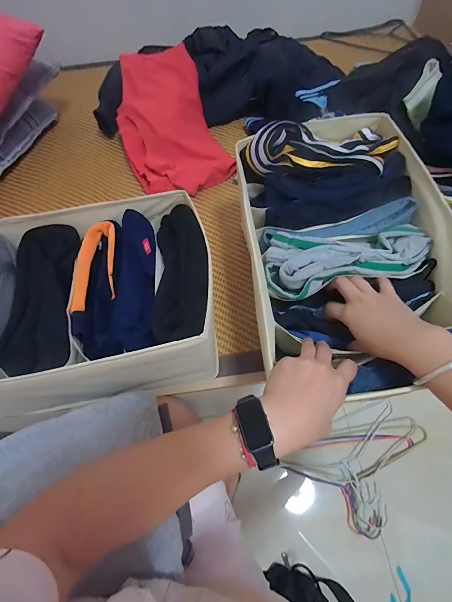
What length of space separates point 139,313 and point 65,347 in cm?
10.6

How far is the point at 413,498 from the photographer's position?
31.23 inches

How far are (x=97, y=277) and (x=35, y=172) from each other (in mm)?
588

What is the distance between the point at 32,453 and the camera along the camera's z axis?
34.6 cm

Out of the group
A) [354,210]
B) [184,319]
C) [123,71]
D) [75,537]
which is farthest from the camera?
[123,71]

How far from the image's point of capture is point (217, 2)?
1183 millimetres

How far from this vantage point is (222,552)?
0.407 metres

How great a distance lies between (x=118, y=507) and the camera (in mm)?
241

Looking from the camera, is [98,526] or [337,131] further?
[337,131]

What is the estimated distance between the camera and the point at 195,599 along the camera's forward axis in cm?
26.4

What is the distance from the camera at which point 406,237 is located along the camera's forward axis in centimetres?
40.9

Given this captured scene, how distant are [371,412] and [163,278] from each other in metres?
0.706

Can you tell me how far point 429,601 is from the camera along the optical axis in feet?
2.164

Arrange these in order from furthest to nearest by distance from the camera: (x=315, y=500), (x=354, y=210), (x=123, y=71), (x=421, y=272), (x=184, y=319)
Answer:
(x=315, y=500) > (x=123, y=71) > (x=354, y=210) > (x=421, y=272) > (x=184, y=319)

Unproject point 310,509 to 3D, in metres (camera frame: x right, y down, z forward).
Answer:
(0.564, 1.390, 1.947)

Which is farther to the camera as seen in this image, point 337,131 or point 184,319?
point 337,131

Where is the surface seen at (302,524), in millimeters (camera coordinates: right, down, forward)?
(504, 1463, 1915)

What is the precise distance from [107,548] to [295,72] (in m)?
1.018

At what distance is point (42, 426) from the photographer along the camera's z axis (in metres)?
0.358

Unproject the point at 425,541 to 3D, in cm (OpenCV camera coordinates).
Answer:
(49.6, 59.9, 72.7)

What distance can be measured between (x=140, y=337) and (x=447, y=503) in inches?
35.01

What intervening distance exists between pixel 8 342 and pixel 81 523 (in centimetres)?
25.2

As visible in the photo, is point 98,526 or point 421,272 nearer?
point 98,526
